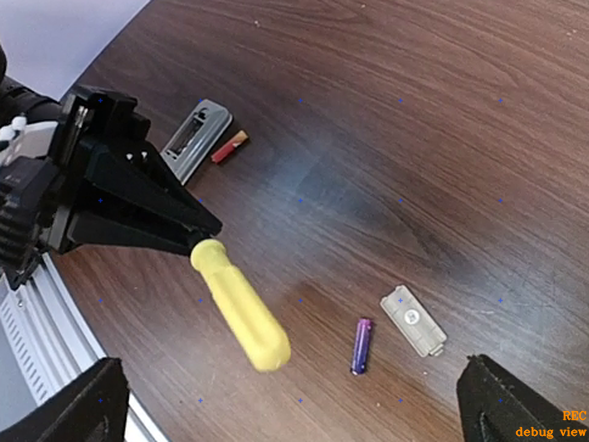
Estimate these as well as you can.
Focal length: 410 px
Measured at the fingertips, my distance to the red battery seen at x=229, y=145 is 35 cm.
